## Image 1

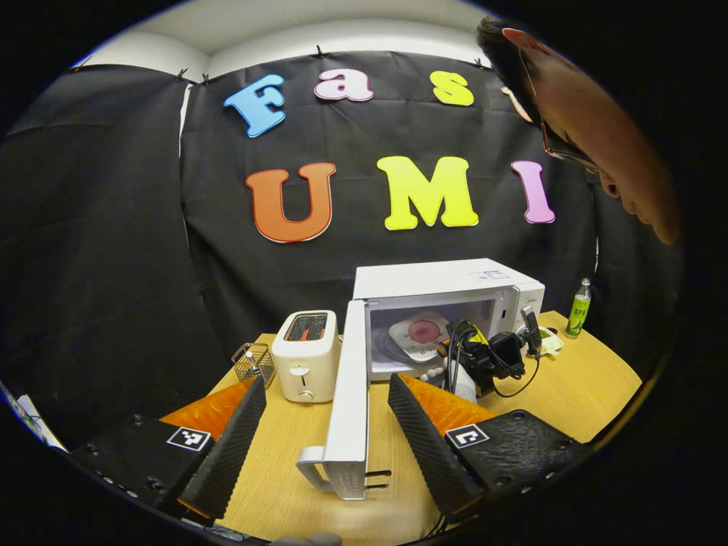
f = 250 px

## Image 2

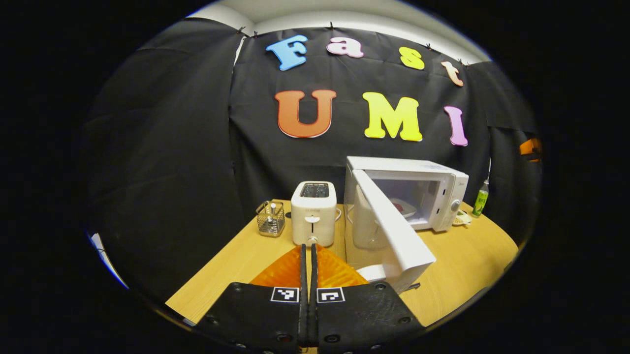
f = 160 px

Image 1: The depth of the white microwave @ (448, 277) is 19.5 inches.
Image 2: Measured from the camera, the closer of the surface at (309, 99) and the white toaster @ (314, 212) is the white toaster @ (314, 212).
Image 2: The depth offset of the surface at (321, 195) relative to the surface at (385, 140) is -11.4 inches.
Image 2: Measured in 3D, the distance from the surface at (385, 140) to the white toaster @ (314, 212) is 22.9 inches.
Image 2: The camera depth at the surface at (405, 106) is 25.6 inches.
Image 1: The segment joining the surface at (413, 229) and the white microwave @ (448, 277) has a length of 12.8 inches.
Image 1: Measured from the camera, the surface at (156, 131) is 18.4 inches away.
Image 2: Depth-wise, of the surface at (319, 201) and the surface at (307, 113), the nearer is the surface at (319, 201).
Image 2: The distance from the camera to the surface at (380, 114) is 26.6 inches.
